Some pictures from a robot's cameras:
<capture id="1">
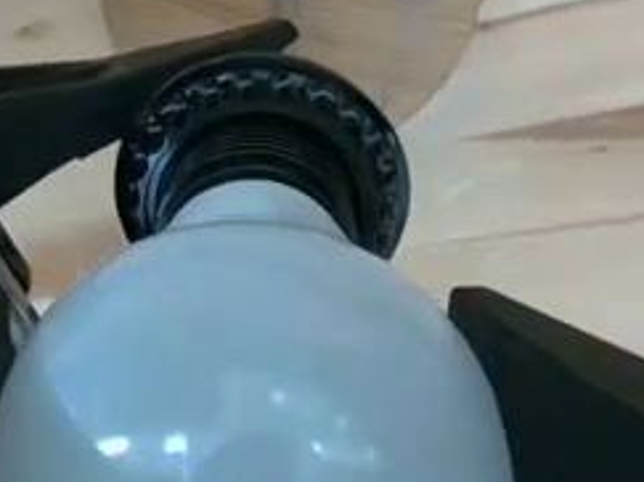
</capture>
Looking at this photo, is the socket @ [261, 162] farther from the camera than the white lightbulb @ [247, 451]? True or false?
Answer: true
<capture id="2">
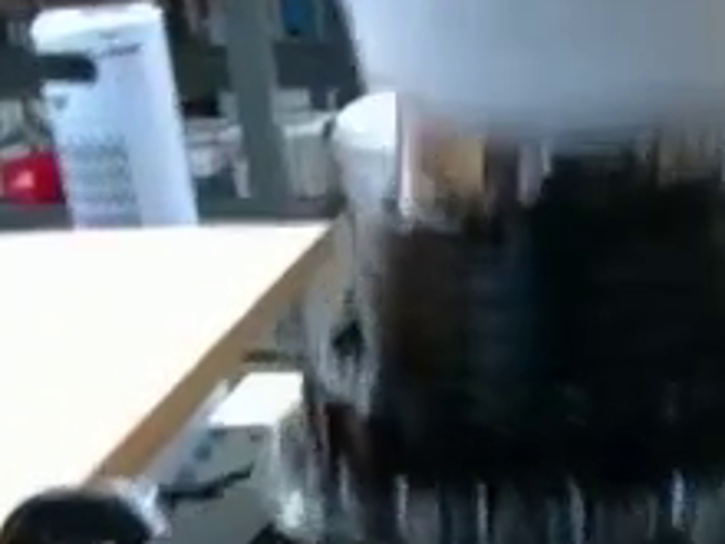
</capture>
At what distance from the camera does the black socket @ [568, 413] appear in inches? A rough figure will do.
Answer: 3
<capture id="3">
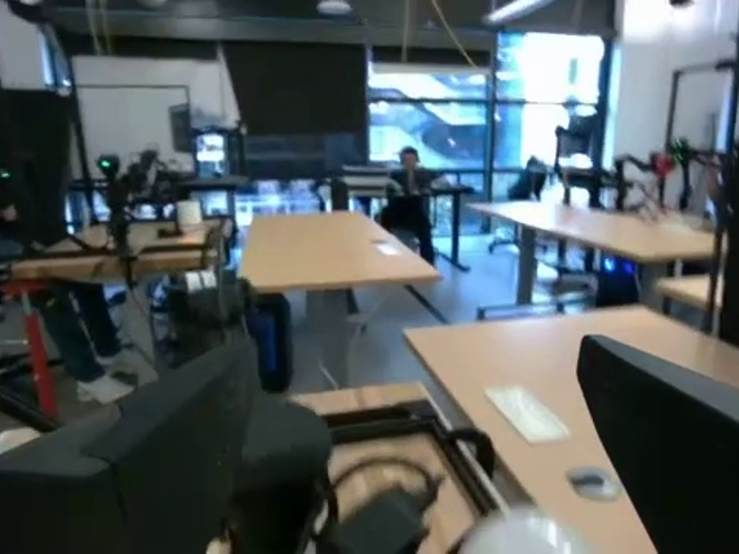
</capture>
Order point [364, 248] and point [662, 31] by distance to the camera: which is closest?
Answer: point [364, 248]
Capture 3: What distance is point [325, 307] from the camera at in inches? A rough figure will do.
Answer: 100
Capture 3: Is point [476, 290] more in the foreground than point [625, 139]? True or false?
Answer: true
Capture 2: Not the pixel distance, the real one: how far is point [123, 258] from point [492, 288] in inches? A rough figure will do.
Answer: 32
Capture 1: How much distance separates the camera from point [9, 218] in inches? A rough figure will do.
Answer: 17
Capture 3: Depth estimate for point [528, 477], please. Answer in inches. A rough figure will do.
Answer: 28
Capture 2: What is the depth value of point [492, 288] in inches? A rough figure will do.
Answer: 3
